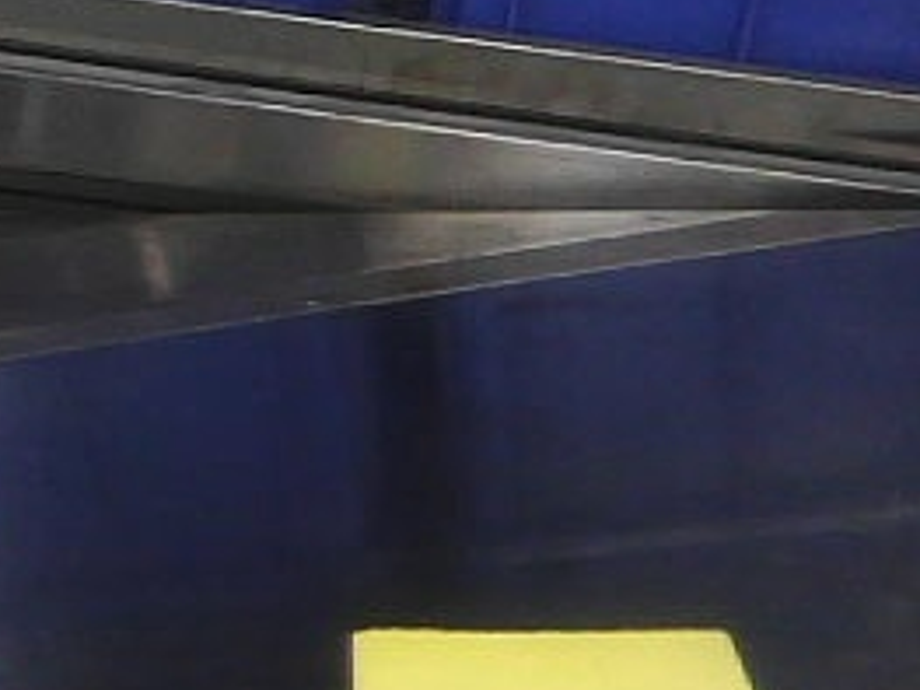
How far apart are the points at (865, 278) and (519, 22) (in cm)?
19.6
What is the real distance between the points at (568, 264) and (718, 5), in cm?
12.6
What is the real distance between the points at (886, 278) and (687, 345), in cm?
9.3
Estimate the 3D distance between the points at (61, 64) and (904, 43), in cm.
36.1
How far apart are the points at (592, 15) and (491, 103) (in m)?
0.064
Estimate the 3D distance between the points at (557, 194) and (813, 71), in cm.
14.5
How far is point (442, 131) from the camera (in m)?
0.722
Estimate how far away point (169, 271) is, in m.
0.711
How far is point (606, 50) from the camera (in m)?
0.740
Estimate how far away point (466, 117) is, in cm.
72.2
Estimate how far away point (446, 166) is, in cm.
69.1
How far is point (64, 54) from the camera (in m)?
0.717
